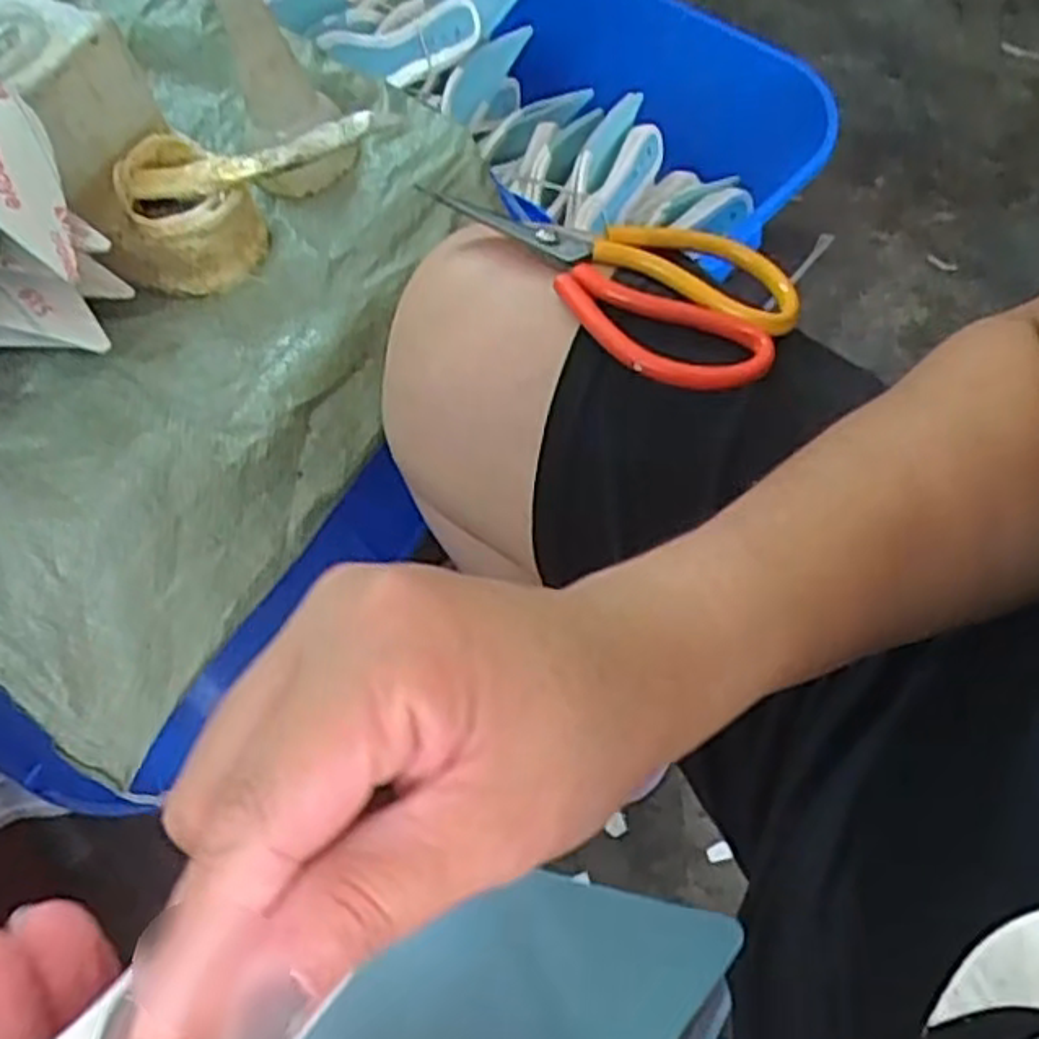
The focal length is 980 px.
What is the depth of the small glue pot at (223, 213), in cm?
59.9
